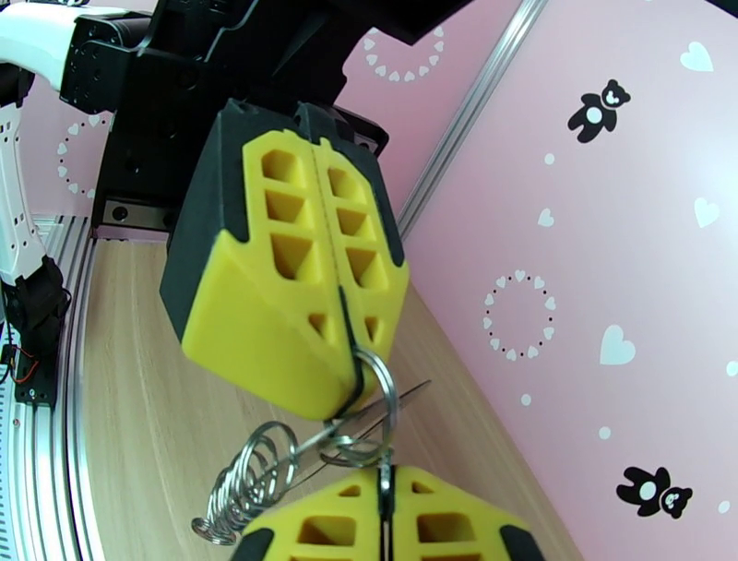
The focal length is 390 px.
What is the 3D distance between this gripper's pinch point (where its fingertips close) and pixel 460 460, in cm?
56.6

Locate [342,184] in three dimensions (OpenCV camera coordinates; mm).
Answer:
(-10, -28, 99)

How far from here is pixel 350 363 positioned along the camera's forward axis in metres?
0.074

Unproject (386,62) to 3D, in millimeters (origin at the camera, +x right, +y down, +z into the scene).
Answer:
(11, -465, 690)

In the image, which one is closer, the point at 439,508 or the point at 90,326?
the point at 439,508

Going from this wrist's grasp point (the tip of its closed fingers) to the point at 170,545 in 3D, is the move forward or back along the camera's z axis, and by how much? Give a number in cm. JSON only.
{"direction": "forward", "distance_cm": 20.7}

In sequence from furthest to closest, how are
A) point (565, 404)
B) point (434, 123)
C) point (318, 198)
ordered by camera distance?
1. point (434, 123)
2. point (565, 404)
3. point (318, 198)

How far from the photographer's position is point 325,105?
123 mm

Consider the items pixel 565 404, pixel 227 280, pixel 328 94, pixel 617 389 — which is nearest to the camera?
pixel 227 280

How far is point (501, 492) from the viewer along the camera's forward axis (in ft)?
1.862

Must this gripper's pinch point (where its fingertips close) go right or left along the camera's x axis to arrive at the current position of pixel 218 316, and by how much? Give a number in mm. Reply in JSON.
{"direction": "left", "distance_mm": 34}

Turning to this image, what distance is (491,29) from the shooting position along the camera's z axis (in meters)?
0.708

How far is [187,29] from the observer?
0.367ft

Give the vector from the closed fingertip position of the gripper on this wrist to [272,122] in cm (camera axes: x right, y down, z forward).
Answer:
(-3.1, -9.3, 0.3)

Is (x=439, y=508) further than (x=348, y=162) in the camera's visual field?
No

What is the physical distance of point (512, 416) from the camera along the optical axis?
0.694m

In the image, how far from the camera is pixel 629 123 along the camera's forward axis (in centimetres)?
52.3

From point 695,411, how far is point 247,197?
2.122ft

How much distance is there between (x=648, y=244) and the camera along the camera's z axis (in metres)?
0.502

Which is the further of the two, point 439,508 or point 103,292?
point 103,292

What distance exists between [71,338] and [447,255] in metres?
0.772

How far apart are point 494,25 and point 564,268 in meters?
0.581

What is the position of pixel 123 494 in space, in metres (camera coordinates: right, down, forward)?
(-0.294, 0.232, 0.311)

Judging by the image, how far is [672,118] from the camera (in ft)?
1.479

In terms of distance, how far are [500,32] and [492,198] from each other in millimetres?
421

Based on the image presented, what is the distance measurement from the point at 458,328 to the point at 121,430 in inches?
26.73

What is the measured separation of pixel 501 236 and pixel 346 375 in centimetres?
73.9
